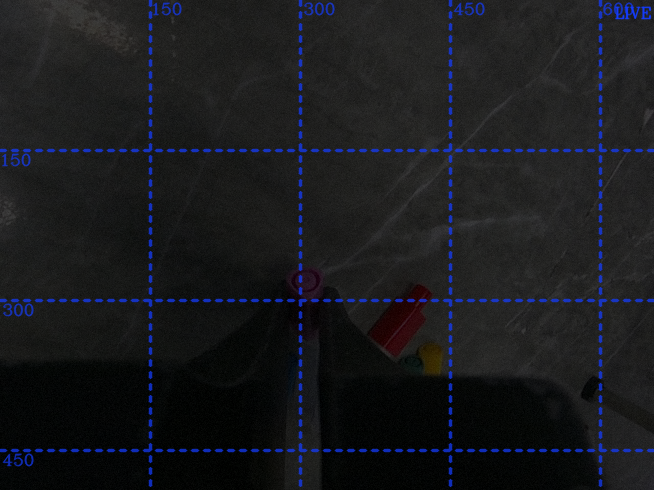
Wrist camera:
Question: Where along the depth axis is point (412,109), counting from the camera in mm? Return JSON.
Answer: {"estimate_mm": 159}

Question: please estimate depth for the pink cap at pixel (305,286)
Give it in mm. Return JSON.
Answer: {"estimate_mm": 131}

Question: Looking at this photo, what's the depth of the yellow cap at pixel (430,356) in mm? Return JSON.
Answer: {"estimate_mm": 204}

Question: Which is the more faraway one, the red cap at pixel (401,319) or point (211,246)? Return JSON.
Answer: {"estimate": "red cap at pixel (401,319)"}

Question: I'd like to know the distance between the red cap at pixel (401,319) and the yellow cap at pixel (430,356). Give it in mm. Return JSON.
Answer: {"estimate_mm": 40}

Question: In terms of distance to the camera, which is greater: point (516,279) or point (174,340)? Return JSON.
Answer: {"estimate": "point (516,279)"}

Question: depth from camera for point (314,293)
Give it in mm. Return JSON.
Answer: {"estimate_mm": 131}

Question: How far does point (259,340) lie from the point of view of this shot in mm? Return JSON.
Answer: {"estimate_mm": 92}

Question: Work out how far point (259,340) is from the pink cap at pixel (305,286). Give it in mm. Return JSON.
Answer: {"estimate_mm": 40}

